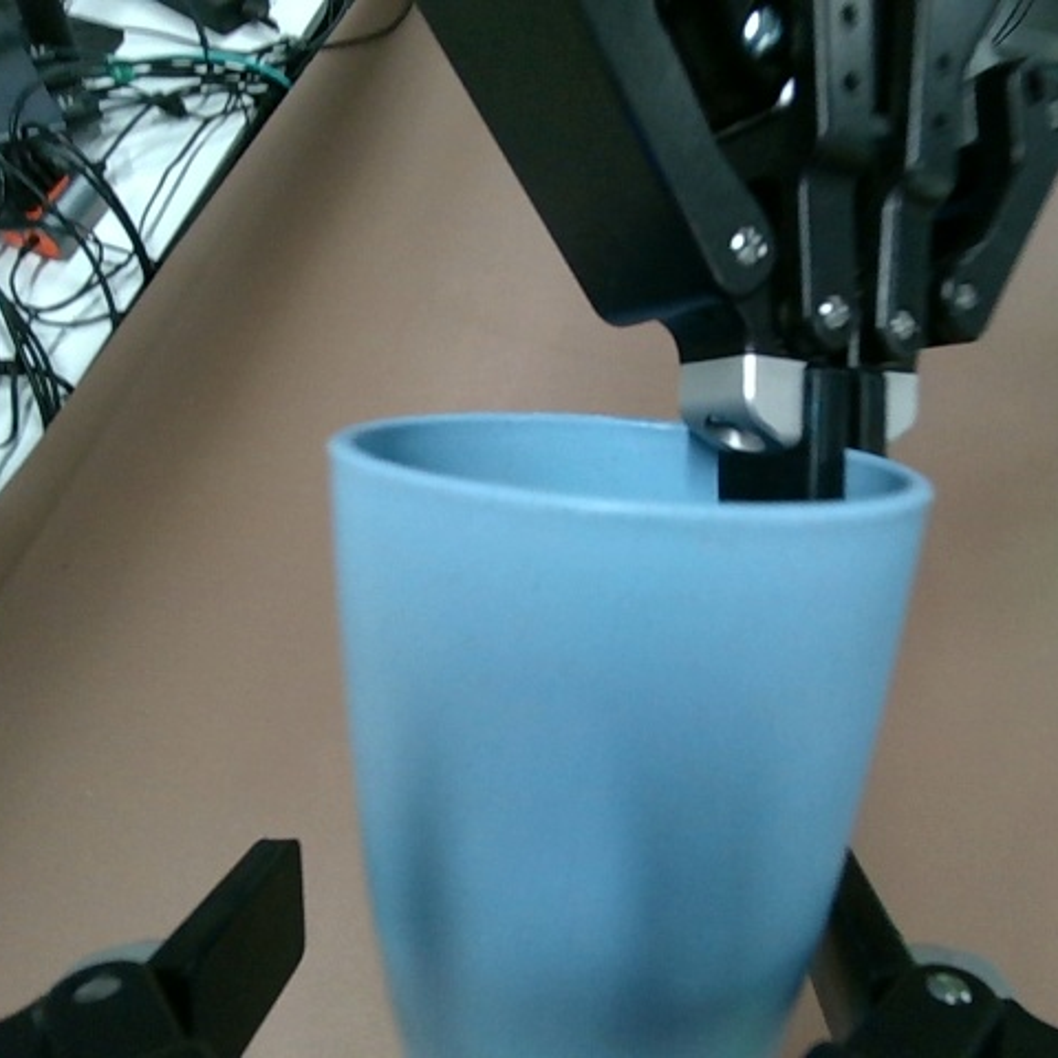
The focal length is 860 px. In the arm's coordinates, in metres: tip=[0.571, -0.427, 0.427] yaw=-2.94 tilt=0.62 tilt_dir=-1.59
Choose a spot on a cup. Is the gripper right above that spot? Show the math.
Cup: pixel (605, 752)
Spot straight below the gripper: (557, 861)
Gap right in the picture ≈ 0.000 m
Gap up in the picture ≈ 0.003 m
Picture right, in the arm's axes = (cos(yaw), sin(yaw)) = (cos(-2.94), sin(-2.94)) = (-0.980, -0.200)
Picture up, in the arm's axes = (-sin(yaw), cos(yaw)) = (0.200, -0.980)
Move = gap right × picture right + gap up × picture up = 0.000 × (-0.980, -0.200) + 0.003 × (0.200, -0.980) = (0.001, -0.003) m
Goal = tip + move = (0.571, -0.427) + (0.001, -0.003) = (0.572, -0.430) m
Distance to move = √(0.001² + (-0.003)²) = 0.003 m
Lined up (within 0.02 m)? 0.003 < 0.02, so yes
